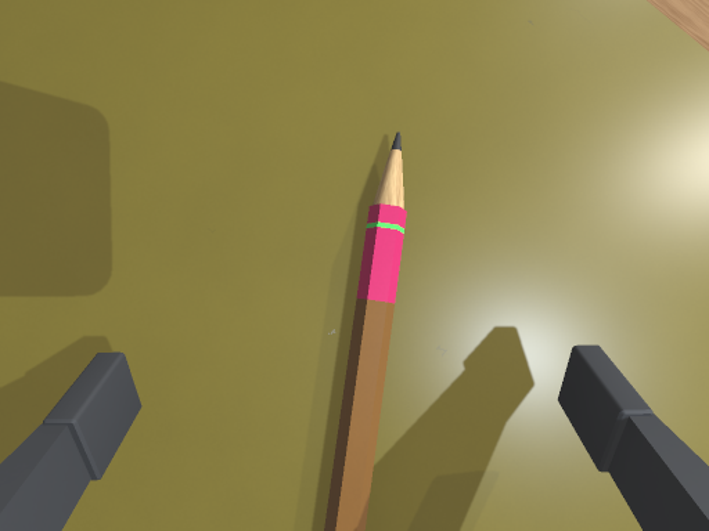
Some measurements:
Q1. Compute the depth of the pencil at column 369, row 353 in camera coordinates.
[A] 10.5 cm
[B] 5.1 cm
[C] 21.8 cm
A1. [A] 10.5 cm

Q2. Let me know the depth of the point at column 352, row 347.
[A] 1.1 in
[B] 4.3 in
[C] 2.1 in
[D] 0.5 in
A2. [B] 4.3 in

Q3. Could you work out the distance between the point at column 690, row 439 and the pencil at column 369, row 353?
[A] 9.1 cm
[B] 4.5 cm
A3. [A] 9.1 cm

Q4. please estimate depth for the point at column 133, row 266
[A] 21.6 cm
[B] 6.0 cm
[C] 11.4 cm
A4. [C] 11.4 cm

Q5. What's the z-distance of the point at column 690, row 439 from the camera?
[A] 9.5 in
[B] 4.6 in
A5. [B] 4.6 in

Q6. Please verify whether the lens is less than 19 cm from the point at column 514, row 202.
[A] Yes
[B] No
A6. [A] Yes

